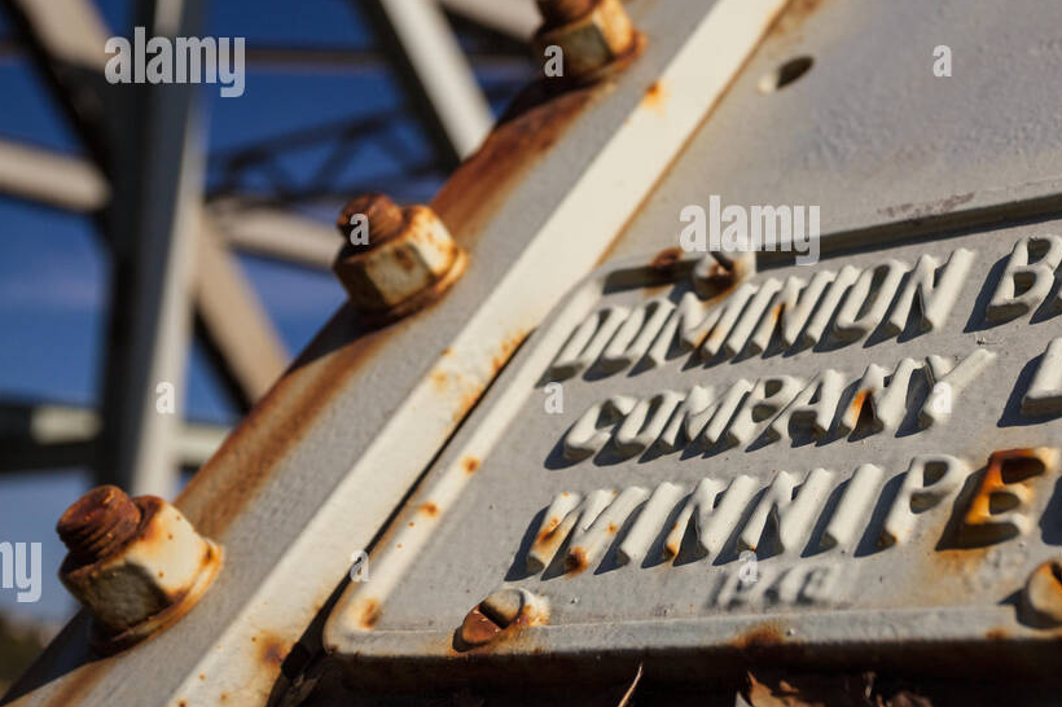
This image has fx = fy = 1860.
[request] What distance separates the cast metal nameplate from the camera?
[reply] Maybe 56.3 cm.
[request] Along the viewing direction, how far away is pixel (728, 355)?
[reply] I'd say 65.7 cm.
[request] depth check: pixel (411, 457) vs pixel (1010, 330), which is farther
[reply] Pixel (411, 457) is the more distant one.
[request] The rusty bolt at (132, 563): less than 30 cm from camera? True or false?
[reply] False
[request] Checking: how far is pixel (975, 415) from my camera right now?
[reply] Maybe 57.0 cm.
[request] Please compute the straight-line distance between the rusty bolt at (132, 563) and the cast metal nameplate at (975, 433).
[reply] Estimated: 29.8 cm.
